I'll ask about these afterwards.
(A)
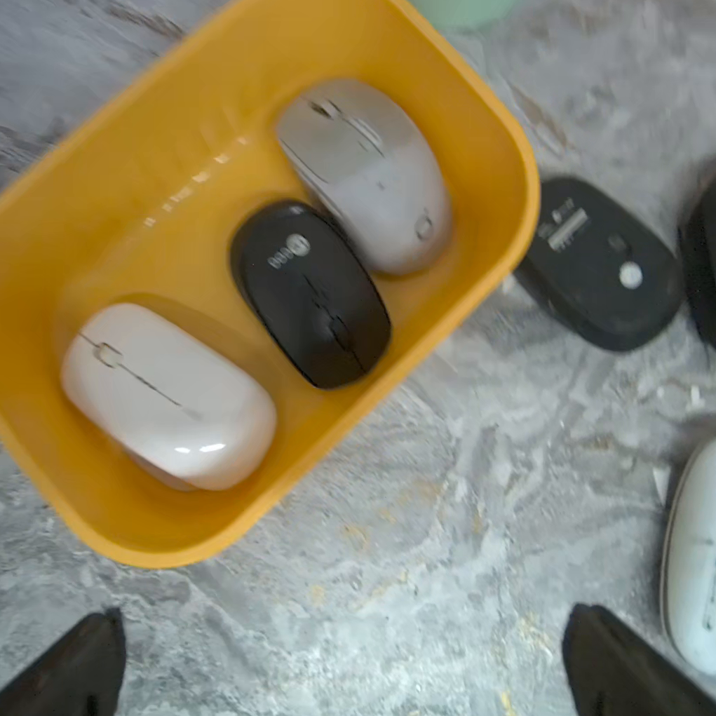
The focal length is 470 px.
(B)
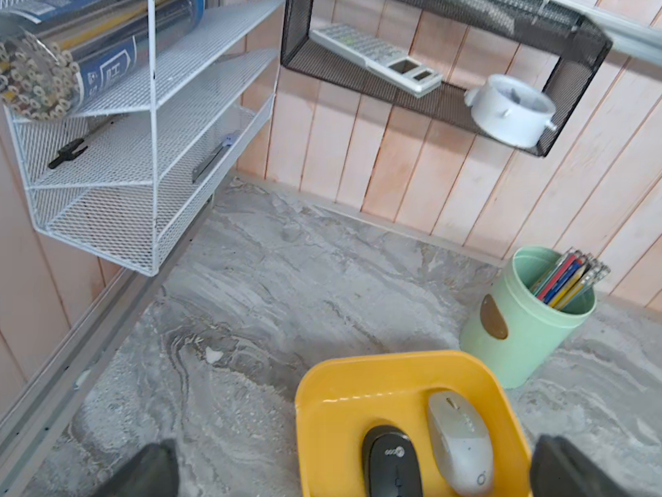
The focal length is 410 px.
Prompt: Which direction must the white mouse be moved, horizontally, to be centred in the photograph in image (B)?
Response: left

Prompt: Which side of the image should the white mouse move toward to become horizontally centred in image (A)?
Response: right

